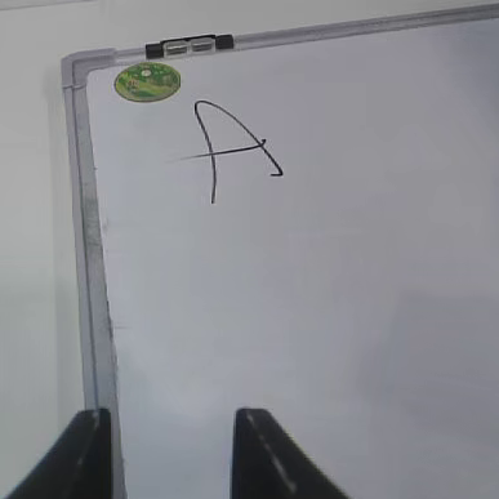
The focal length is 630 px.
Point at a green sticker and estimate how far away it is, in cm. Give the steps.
Position in the image: (147, 83)
Endpoints: (115, 81), (179, 81)
Apparent size = 179 − 115 = 64 px
Real size ≈ 5.5 cm
Depth = focal length × real size ÷ apparent size = 630 × 5.5 ÷ 64 = 54.1 cm
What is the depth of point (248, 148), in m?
0.48
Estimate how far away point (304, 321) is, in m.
0.38
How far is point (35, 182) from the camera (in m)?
0.47
